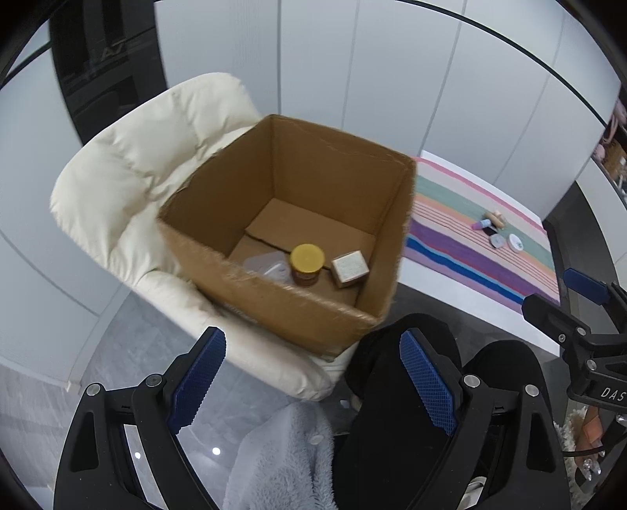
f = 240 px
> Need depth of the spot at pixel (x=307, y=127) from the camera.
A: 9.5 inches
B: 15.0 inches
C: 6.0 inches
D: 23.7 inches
B
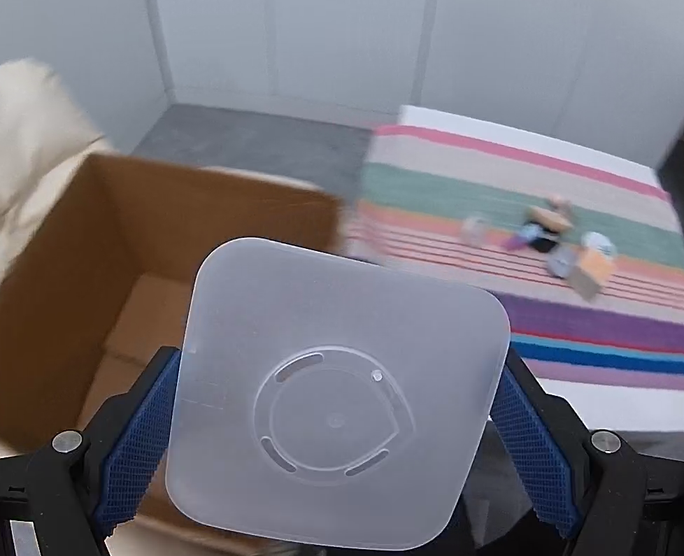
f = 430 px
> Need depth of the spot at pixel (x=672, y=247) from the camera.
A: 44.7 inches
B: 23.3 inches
B
